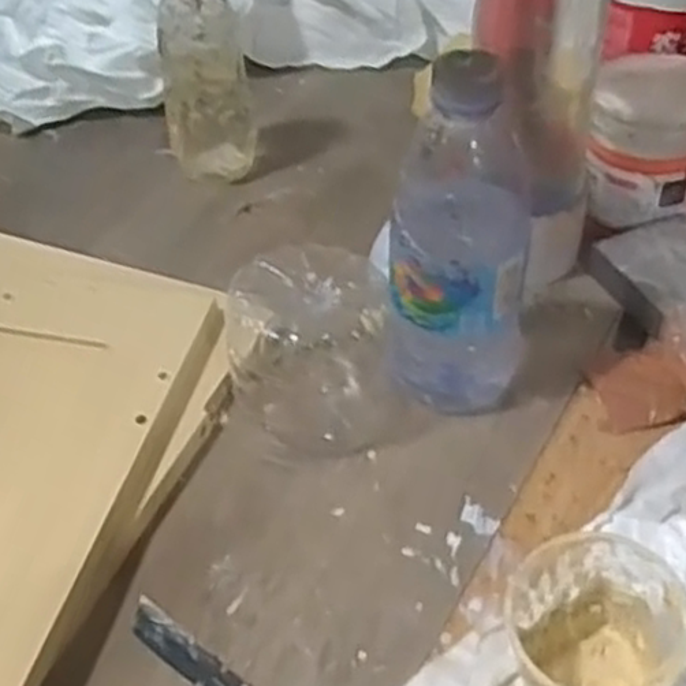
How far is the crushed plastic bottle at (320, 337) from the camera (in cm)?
51.1
